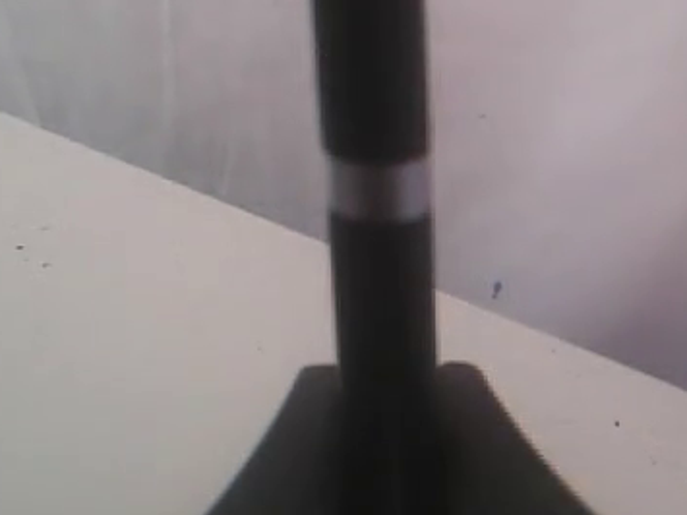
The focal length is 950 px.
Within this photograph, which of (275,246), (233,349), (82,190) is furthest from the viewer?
(82,190)

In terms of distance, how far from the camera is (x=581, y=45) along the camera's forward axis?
412 mm

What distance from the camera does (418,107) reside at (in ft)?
0.29

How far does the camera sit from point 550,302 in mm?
509

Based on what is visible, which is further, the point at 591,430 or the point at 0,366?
the point at 0,366

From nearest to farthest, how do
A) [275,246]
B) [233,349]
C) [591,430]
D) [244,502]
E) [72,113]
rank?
[244,502]
[591,430]
[233,349]
[275,246]
[72,113]

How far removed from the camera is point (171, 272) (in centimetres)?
44.9

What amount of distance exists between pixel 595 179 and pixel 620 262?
0.151 ft

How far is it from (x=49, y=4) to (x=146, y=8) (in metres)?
0.10

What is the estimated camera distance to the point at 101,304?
436mm

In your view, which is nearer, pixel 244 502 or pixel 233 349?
pixel 244 502

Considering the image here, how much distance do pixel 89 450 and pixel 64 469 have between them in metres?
0.01

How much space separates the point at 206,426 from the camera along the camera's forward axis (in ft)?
1.26

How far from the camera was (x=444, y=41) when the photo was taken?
461 millimetres

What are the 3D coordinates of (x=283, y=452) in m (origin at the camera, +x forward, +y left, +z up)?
(0.098, 0.006, -0.019)

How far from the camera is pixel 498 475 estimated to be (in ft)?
0.30

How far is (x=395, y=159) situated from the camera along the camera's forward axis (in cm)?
8.8

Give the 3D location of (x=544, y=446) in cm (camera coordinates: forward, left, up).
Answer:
(36.7, -7.6, -7.1)

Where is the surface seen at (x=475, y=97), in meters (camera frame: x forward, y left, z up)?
(0.468, -0.065, 0.079)

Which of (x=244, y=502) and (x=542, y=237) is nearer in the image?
(x=244, y=502)

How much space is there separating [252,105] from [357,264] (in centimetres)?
50.3

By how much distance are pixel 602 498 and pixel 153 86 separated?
16.19 inches

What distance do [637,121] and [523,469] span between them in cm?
35.1
